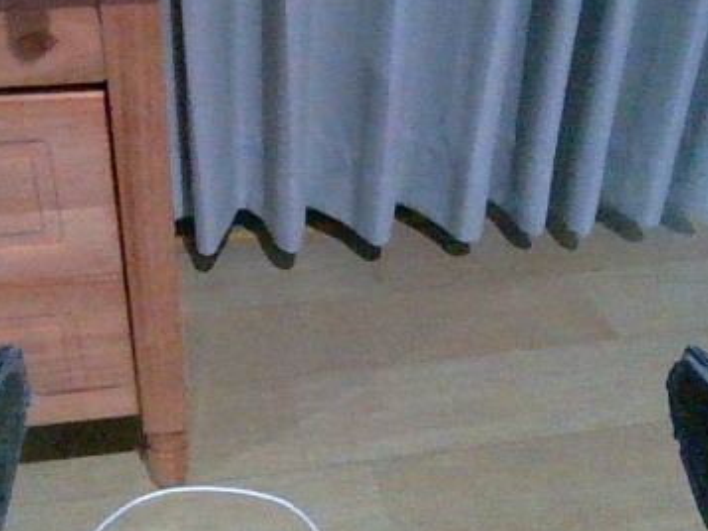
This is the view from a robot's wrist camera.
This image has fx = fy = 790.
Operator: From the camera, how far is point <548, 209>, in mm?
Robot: 1168mm.
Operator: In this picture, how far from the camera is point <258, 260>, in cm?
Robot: 110.5cm.
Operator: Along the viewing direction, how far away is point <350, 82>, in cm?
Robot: 95.9cm.
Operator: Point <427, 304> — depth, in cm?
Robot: 105.2cm.
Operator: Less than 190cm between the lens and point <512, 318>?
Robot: Yes.
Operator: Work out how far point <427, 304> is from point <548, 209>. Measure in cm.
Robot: 25.5cm.
